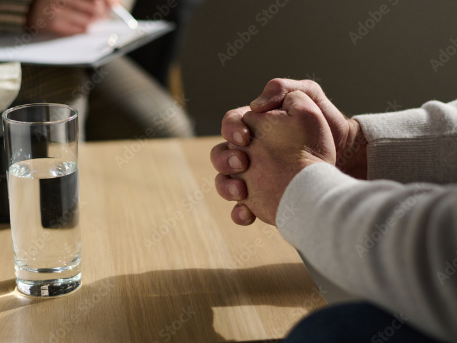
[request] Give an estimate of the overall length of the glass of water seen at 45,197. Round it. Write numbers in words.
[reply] Thirteen centimetres.
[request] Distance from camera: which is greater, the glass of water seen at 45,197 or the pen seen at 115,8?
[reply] The pen.
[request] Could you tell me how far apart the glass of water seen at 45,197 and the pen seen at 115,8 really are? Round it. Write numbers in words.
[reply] Fifty-two centimetres.
